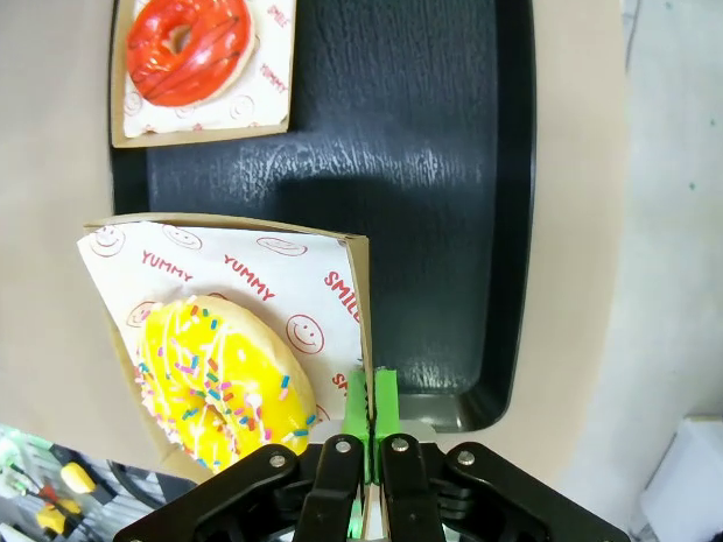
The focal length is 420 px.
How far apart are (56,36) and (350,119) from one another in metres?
0.288

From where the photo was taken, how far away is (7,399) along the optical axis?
38.4 cm

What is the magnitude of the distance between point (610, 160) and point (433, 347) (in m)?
0.189

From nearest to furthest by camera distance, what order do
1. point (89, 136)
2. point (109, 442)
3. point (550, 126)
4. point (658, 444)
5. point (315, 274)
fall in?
point (315, 274), point (550, 126), point (89, 136), point (109, 442), point (658, 444)

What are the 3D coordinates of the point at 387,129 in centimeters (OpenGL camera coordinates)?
(1.7, 9.1, -26.3)

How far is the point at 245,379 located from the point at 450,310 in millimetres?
183

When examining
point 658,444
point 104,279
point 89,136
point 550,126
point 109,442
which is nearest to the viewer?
point 104,279

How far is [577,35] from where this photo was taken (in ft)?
0.774

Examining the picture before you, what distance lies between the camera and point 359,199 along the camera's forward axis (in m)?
0.277

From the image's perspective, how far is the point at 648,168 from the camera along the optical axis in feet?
3.396

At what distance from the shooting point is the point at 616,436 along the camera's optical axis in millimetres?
1296

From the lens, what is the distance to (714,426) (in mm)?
1170

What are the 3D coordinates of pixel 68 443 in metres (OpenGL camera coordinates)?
(-0.350, -0.202, -0.387)

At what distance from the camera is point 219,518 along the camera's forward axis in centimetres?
7.6

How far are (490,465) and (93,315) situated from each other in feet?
1.189

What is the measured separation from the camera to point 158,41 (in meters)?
0.224

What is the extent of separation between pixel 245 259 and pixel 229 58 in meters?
0.159

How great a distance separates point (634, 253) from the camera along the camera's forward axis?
111.1cm

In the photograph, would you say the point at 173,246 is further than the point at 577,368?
No

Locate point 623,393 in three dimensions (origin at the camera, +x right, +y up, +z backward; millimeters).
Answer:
(920, -424, -1244)

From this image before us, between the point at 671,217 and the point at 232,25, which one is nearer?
the point at 232,25

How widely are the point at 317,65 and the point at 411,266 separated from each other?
0.489ft

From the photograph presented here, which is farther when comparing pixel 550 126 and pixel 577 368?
pixel 577 368
